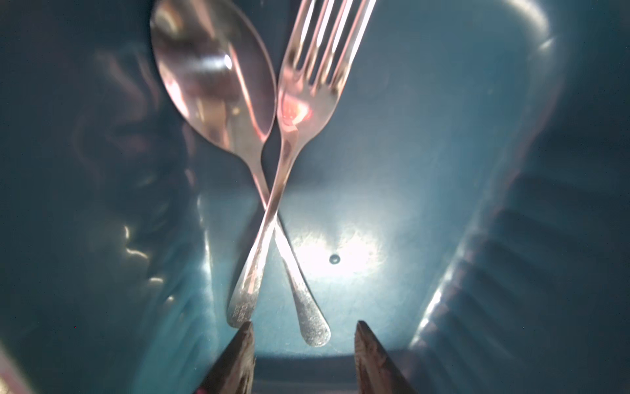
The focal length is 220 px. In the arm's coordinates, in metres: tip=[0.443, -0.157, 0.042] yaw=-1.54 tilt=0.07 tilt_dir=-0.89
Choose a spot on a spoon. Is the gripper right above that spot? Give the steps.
Spoon: at (211, 75)
Spot straight below the gripper: (301, 283)
Error right in the picture ≈ -0.030 m
Error up in the picture ≈ 0.092 m
Picture right, in the arm's axes = (cos(yaw), sin(yaw)) = (cos(-1.54), sin(-1.54)) = (0.031, -1.000)
Picture up, in the arm's axes = (-sin(yaw), cos(yaw)) = (1.000, 0.031)
Move = error right × picture right + error up × picture up = -0.030 × (0.031, -1.000) + 0.092 × (1.000, 0.031) = (0.091, 0.033) m
New position = tip + move = (0.443, -0.157) + (0.091, 0.033) = (0.534, -0.124) m
Distance to move = √(0.091² + 0.033²) = 0.097 m
Lined up (within 0.02 m)? 0.097 ≥ 0.02, so no
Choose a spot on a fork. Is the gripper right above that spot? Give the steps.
Fork: at (320, 68)
Spot straight below the gripper: (301, 283)
Error right in the picture ≈ 0.007 m
Error up in the picture ≈ 0.095 m
Picture right, in the arm's axes = (cos(yaw), sin(yaw)) = (cos(-1.54), sin(-1.54)) = (0.031, -1.000)
Picture up, in the arm's axes = (-sin(yaw), cos(yaw)) = (1.000, 0.031)
Move = error right × picture right + error up × picture up = 0.007 × (0.031, -1.000) + 0.095 × (1.000, 0.031) = (0.095, -0.004) m
New position = tip + move = (0.443, -0.157) + (0.095, -0.004) = (0.538, -0.161) m
Distance to move = √(0.095² + (-0.004)²) = 0.095 m
Lined up (within 0.02 m)? 0.095 ≥ 0.02, so no
